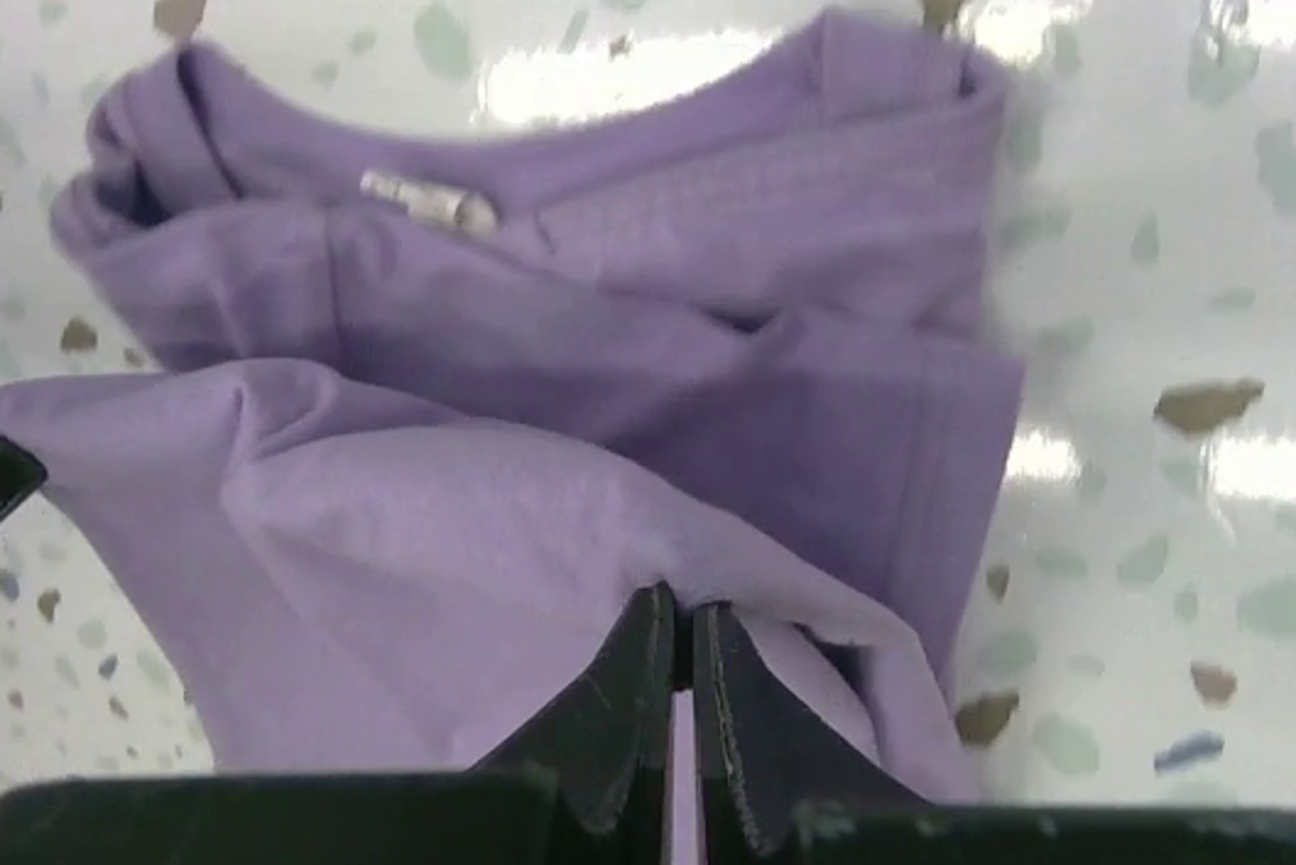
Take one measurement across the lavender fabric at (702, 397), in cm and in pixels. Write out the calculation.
True span ≈ 19.4 cm
Edges: (135, 376), (1014, 410)
Span in pixels = √((1014 - 135)² + (410 - 376)²) = 880 px
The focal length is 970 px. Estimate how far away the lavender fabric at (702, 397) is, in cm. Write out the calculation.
Depth = focal length × true span / span in pixels = 970 × 19.4 / 880 = 21.4 cm
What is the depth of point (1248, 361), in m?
0.189
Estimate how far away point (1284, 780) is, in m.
0.218
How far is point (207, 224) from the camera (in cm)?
23.6
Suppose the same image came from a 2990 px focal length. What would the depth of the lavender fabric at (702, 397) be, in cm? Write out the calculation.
Depth = focal length × true span / span in pixels = 2990 × 19.4 / 880 = 65.9 cm
